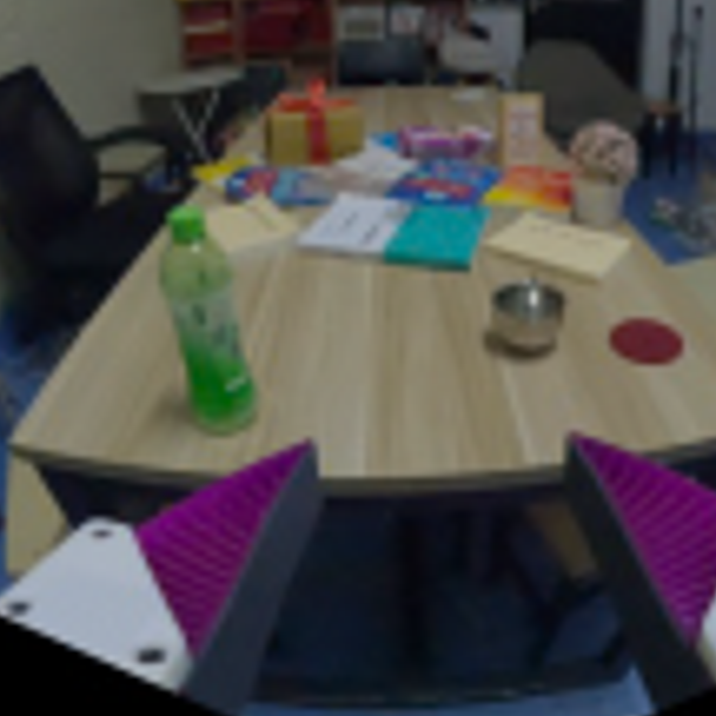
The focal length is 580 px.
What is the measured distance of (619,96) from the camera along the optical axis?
8.505ft

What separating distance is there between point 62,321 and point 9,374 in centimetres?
32.7

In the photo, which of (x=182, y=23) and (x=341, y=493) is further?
(x=182, y=23)

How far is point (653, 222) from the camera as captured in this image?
261.0 cm

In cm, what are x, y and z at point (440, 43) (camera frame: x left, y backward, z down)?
(-43.2, -284.6, -172.9)

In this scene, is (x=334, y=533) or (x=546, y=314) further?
(x=334, y=533)

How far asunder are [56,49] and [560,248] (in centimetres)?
222.9

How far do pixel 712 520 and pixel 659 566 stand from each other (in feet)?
0.060

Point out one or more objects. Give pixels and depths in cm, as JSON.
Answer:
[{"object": "dark office chair", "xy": [43, 155], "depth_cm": 155.5}, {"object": "long pale wooden bench", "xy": [361, 381], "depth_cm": 60.9}]

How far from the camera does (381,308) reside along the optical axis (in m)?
0.728

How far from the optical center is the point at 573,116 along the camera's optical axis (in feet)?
8.530

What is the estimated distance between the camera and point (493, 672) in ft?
3.219

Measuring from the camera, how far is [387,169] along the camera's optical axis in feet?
3.575

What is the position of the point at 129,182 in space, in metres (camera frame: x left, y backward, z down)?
(1.031, -2.337, -0.714)

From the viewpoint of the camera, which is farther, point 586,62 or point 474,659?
point 586,62

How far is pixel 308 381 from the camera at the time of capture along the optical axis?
61.3 centimetres

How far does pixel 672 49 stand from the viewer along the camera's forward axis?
311.5 cm

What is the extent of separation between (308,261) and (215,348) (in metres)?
0.379
